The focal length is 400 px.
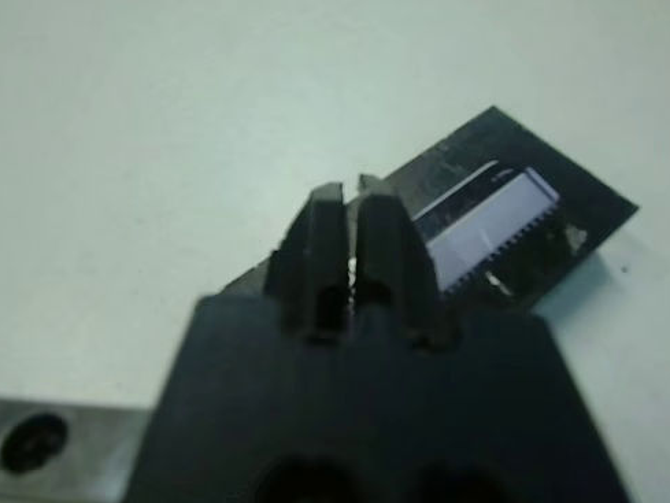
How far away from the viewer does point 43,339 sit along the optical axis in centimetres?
12.7

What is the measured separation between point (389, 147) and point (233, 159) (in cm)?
5.9

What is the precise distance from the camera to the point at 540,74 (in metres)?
0.163

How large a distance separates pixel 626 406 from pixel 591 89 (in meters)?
0.122

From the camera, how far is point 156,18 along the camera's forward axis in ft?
0.619

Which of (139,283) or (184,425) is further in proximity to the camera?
(139,283)

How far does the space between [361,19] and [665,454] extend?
0.193 metres

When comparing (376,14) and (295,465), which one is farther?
(376,14)

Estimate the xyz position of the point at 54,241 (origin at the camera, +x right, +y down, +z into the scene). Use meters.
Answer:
(-0.096, -0.003, 0.141)

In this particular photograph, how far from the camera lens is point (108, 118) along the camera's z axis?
16.4cm

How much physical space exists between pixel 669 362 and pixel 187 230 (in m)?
0.153

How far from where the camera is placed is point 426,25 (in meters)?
0.179

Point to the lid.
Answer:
(495, 219)

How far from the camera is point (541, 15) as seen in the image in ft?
0.585

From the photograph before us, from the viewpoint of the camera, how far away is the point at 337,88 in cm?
16.5

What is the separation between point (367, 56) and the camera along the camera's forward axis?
0.565 ft

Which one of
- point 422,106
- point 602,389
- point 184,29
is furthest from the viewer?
point 184,29

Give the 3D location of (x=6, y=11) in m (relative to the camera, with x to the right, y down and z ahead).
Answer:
(-0.165, -0.120, 0.198)
